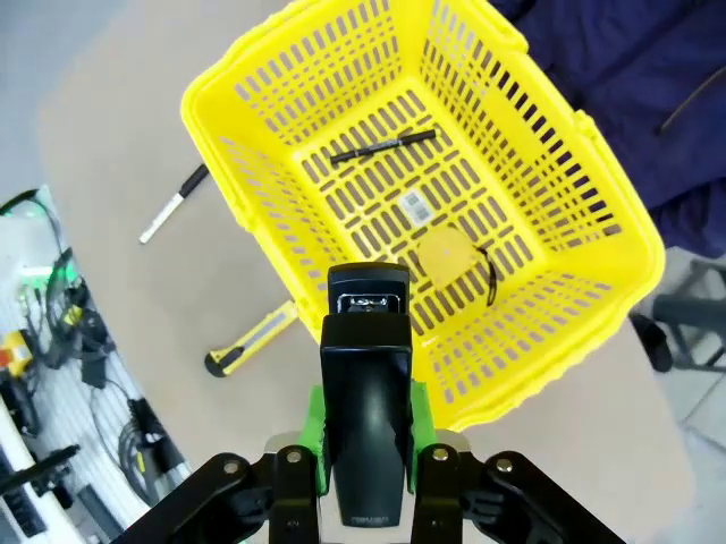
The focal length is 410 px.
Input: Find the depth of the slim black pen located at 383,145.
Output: around 0.452 m
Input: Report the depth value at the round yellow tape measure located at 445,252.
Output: around 0.436 m
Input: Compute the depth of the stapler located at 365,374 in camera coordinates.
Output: around 0.114 m
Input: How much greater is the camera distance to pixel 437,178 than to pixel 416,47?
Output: around 0.065 m
